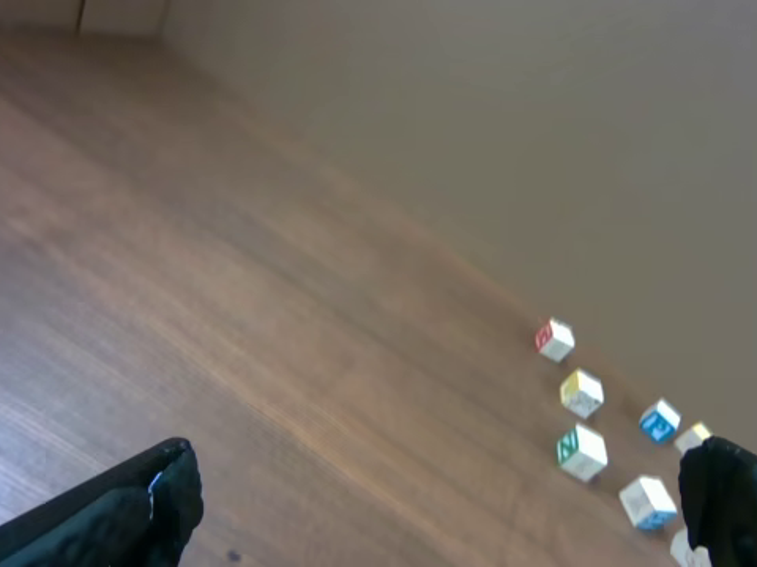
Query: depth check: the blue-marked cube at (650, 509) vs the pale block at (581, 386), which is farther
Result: the pale block
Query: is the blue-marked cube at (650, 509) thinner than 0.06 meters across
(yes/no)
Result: yes
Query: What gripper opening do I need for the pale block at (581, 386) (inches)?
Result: 1.6 inches
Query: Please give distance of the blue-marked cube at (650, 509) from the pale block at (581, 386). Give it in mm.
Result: 127 millimeters
